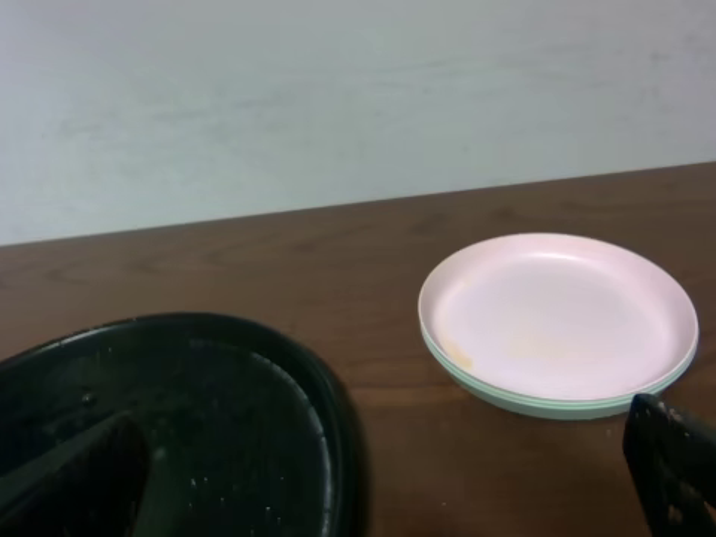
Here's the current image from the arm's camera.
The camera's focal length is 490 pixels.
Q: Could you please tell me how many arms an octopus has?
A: Eight arms
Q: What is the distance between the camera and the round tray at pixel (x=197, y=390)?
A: 14.2 inches
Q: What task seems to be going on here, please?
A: A gripper seems to be handling or approaching round dishes on a table, though the exact task isn't clear.
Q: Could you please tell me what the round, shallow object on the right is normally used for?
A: Serving or holding food
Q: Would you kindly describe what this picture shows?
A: A pale pink dish with a light green underside and a large, dark round container sit on a brown wood-grain surface in front of a pale wall, with dark gripper fingers at the lower edges.
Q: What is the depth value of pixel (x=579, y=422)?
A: 11.2 inches
